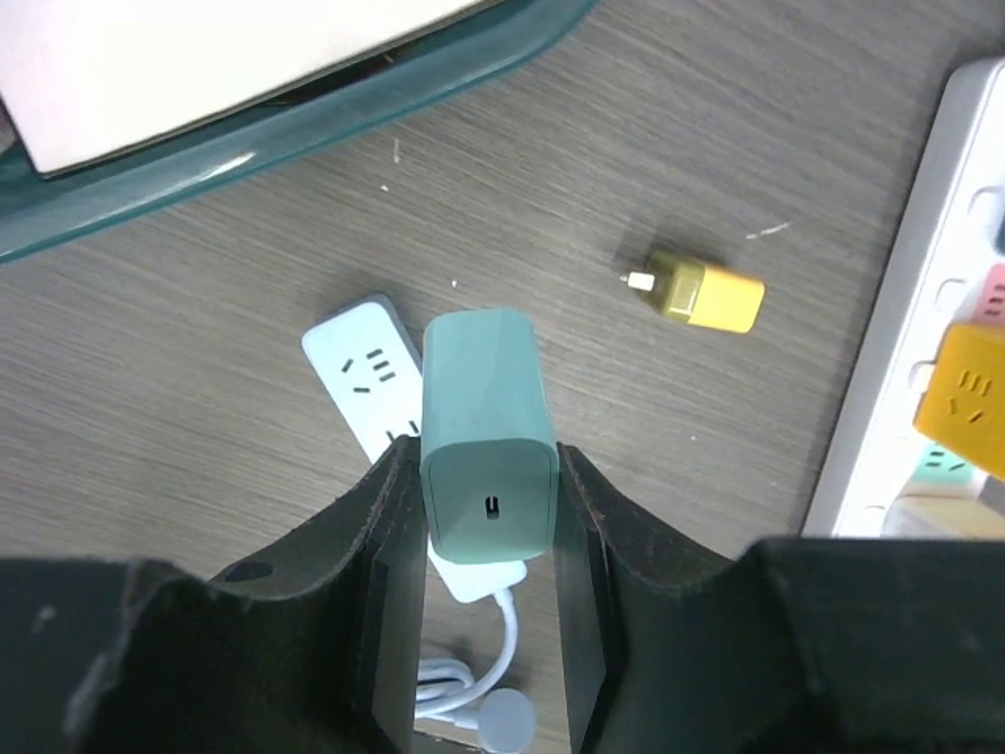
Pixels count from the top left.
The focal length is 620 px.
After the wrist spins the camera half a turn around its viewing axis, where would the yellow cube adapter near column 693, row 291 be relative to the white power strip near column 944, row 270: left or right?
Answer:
right
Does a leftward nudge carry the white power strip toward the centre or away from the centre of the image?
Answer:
toward the centre
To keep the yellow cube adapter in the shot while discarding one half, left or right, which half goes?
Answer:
left
